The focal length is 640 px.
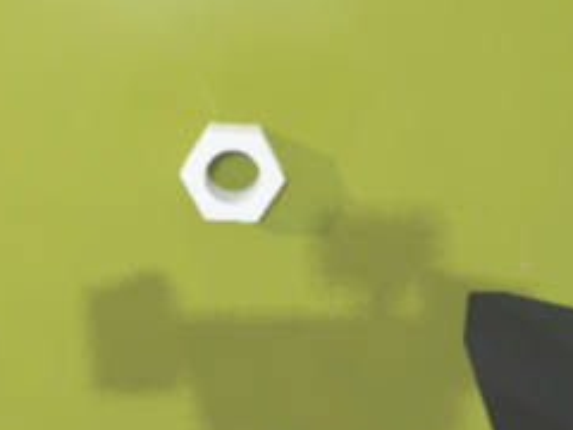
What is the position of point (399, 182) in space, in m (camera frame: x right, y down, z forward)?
(0.045, -0.012, 0.253)

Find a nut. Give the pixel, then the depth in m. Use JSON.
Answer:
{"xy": [232, 199], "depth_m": 0.241}

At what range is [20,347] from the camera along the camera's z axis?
10.46 inches

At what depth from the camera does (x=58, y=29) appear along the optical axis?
0.23m

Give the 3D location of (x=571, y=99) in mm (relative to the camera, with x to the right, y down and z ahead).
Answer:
(110, -44, 246)

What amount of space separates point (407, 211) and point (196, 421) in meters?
0.13

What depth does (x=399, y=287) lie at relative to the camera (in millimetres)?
267

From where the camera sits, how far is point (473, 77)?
242mm

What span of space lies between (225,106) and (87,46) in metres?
0.05

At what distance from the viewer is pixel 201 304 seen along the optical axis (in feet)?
0.87

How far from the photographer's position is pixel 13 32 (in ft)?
0.75

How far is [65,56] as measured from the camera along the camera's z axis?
0.758 feet

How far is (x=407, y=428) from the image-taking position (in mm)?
289
